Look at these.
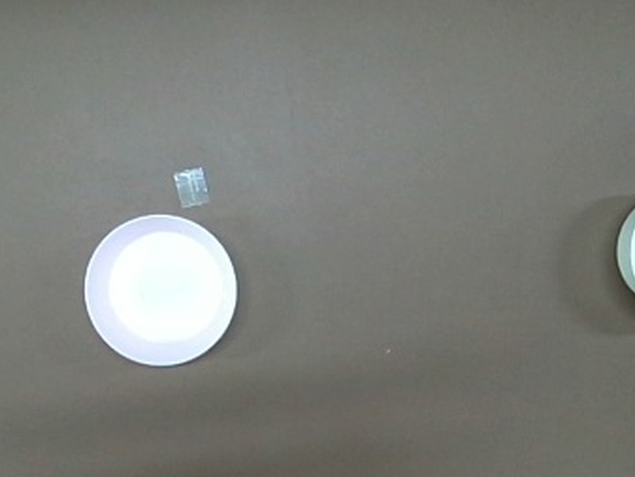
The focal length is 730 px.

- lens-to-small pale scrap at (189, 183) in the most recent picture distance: 611 mm
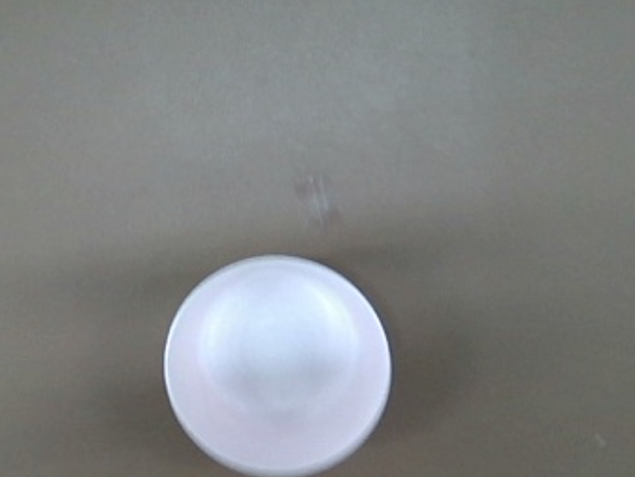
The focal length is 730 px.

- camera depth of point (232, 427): 417 mm
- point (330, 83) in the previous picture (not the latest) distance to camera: 625 mm
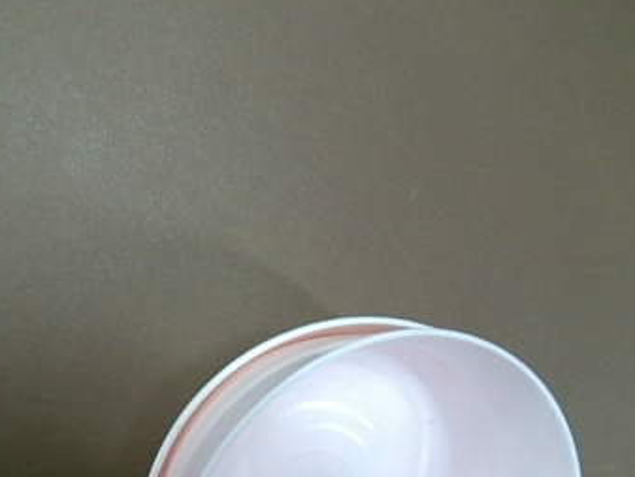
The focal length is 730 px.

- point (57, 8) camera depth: 216 mm
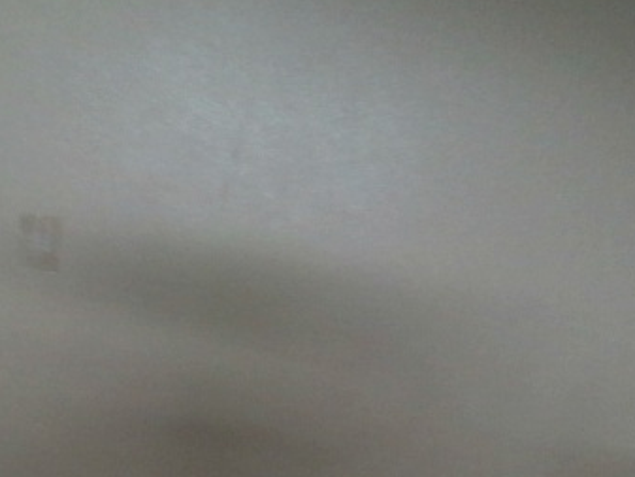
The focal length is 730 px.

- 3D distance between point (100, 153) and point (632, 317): 296 mm
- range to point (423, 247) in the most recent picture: 398 mm
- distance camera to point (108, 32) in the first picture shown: 602 mm
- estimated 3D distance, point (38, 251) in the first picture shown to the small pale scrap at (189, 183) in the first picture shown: 140 mm
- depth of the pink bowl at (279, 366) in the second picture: 423 mm
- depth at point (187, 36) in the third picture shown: 226 mm
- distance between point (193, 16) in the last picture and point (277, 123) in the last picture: 69 mm
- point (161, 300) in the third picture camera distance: 220 mm
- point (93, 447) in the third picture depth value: 212 mm
